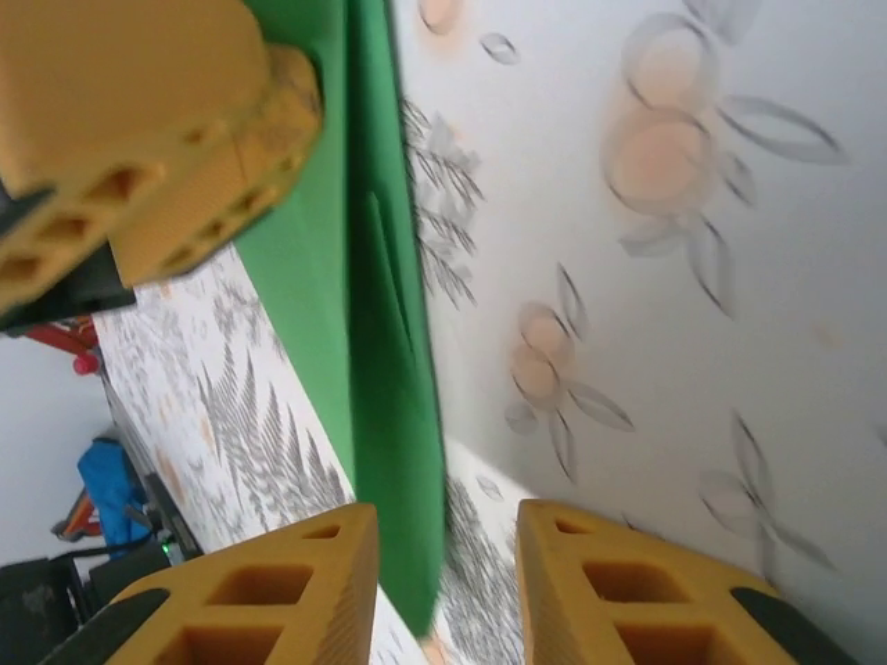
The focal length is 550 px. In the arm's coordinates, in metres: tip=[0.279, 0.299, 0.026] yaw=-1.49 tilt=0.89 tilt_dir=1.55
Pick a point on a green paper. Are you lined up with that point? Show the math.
Green paper: at (330, 259)
Spot straight below the gripper: (502, 499)
Error right in the picture ~ -0.051 m
Error up in the picture ~ 0.036 m
Picture right, in the arm's axes = (cos(yaw), sin(yaw)) = (cos(-1.49), sin(-1.49)) = (0.081, -0.997)
Picture up, in the arm's axes = (-sin(yaw), cos(yaw)) = (0.997, 0.081)
Move = error right * picture right + error up * picture up = -0.051 * (0.081, -0.997) + 0.036 * (0.997, 0.081) = (0.032, 0.054) m
Target = tip + move = (0.279, 0.299) + (0.032, 0.054) = (0.311, 0.353) m
Length of the move = sqrt(0.032**2 + 0.054**2) = 0.063 m
Lined up (within 0.02 m)? 0.063 >= 0.02, so no
